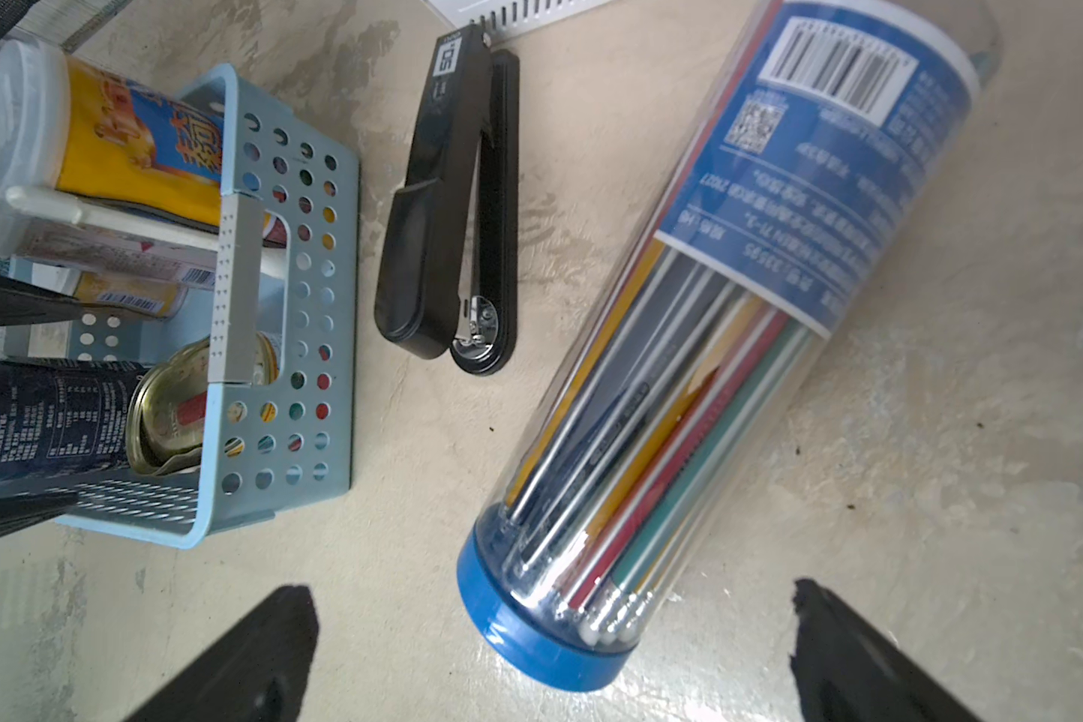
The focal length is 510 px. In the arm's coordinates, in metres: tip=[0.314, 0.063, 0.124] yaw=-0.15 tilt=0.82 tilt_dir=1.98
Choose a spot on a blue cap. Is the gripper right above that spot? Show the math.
Blue cap: at (566, 666)
Going straight down, the gripper lands at: (659, 557)
Error right in the image ≈ -0.028 m
Error up in the image ≈ -0.030 m
Image right, in the arm's axes = (cos(yaw), sin(yaw)) = (cos(-0.15), sin(-0.15)) = (0.989, -0.149)
Image up, in the arm's axes = (-sin(yaw), cos(yaw)) = (0.149, 0.989)
Move = error right * image right + error up * image up = -0.028 * (0.989, -0.149) + (-0.030) * (0.149, 0.989) = (-0.032, -0.025) m
New position = tip + move = (0.314, 0.063) + (-0.032, -0.025) = (0.282, 0.038) m
Distance to move = sqrt((-0.032)^2 + (-0.025)^2) = 0.041 m
Lined up (within 0.02 m)? 0.041 >= 0.02, so no
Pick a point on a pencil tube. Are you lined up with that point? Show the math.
Pencil tube: at (861, 64)
Going straight down, the gripper lands at: (659, 557)
Error right in the image ≈ 0.062 m
Error up in the image ≈ 0.116 m
Image right, in the arm's axes = (cos(yaw), sin(yaw)) = (cos(-0.15), sin(-0.15)) = (0.989, -0.149)
Image up, in the arm's axes = (-sin(yaw), cos(yaw)) = (0.149, 0.989)
Move = error right * image right + error up * image up = 0.062 * (0.989, -0.149) + 0.116 * (0.149, 0.989) = (0.079, 0.105) m
New position = tip + move = (0.314, 0.063) + (0.079, 0.105) = (0.393, 0.168) m
Distance to move = sqrt(0.079^2 + 0.105^2) = 0.131 m
Lined up (within 0.02 m)? 0.131 >= 0.02, so no
